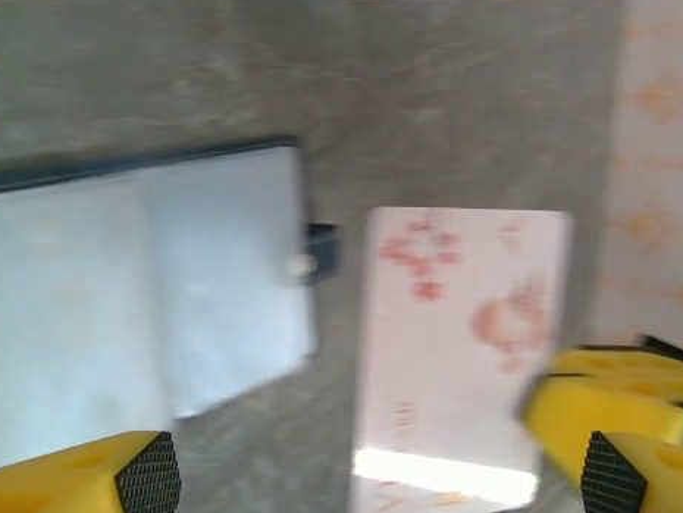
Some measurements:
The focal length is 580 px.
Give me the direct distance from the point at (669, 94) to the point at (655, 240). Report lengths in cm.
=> 15.7
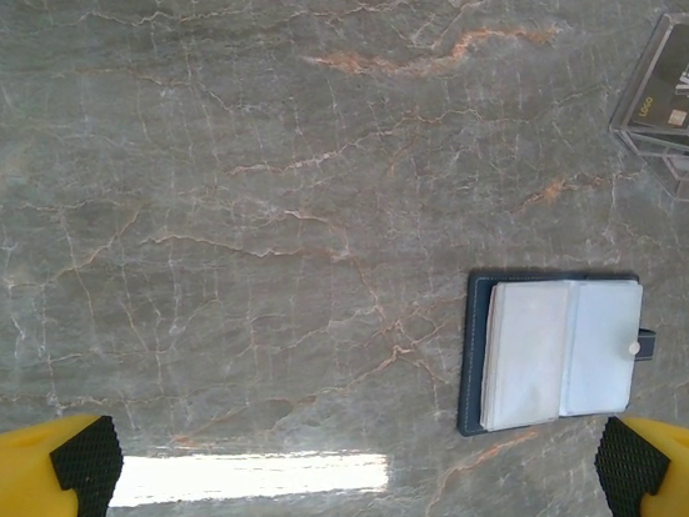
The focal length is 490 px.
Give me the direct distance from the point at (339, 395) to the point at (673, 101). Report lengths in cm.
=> 30.4
